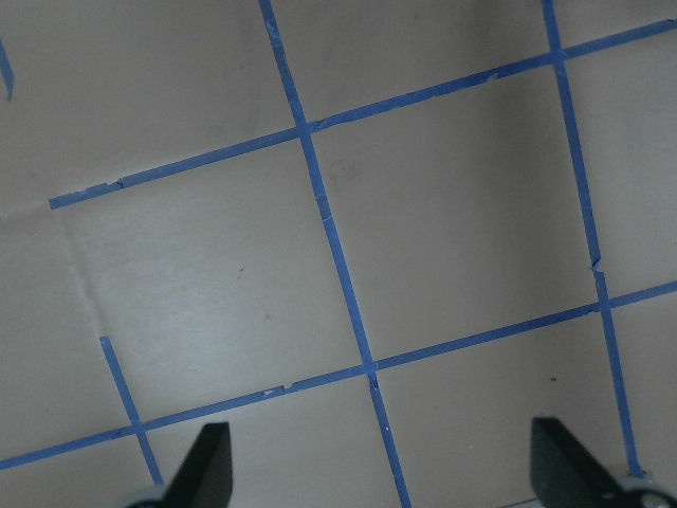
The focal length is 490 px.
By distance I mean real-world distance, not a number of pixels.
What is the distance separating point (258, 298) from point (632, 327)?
369 mm

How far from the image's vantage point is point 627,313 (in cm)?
48.0

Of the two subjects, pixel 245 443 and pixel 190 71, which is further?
pixel 245 443

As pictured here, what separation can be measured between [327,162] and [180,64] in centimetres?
15.7

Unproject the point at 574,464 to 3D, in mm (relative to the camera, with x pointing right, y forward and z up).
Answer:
(56, 119, -52)

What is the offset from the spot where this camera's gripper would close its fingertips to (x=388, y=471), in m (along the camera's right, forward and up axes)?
(0.035, 0.351, -0.170)

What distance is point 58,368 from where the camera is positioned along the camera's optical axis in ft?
1.602

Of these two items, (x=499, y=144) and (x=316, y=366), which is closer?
(x=499, y=144)

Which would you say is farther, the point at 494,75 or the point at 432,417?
the point at 432,417

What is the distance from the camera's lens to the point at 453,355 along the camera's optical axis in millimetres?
488

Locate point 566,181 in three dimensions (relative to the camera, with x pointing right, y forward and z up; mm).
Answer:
(207, 457, 65)

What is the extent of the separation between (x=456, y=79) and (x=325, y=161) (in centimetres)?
13.9

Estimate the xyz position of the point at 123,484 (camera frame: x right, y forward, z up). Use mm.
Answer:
(-233, 512, -246)

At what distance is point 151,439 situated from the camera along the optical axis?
50.3 centimetres

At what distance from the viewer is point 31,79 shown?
0.439 meters

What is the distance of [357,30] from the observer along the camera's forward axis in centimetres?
43.4

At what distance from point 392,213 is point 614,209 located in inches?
8.24

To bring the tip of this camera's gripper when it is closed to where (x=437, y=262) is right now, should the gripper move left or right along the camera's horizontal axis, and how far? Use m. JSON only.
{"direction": "right", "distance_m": 0.078}

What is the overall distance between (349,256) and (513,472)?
0.943ft

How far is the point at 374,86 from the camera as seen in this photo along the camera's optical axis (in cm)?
44.2

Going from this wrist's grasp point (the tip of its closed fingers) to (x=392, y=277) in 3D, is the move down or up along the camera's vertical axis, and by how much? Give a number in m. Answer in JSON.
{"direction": "up", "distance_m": 0.034}

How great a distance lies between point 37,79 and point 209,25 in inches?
6.49

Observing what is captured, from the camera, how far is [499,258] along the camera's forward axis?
0.470 meters

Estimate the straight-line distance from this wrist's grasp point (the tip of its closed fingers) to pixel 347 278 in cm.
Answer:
31.6

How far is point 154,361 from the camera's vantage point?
0.487 m
